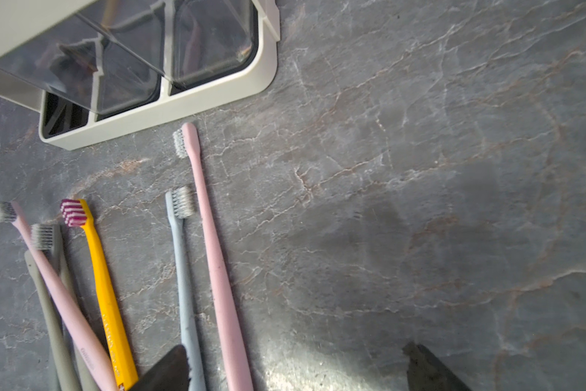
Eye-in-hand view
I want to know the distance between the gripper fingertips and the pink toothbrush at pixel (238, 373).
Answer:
64 millimetres
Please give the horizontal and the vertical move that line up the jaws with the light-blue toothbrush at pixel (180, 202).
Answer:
81 millimetres to the left, then 19 millimetres up
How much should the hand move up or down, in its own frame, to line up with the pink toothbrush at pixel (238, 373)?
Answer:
48 millimetres down
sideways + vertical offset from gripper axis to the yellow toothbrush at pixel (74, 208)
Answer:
182 millimetres to the left, then 2 millimetres up
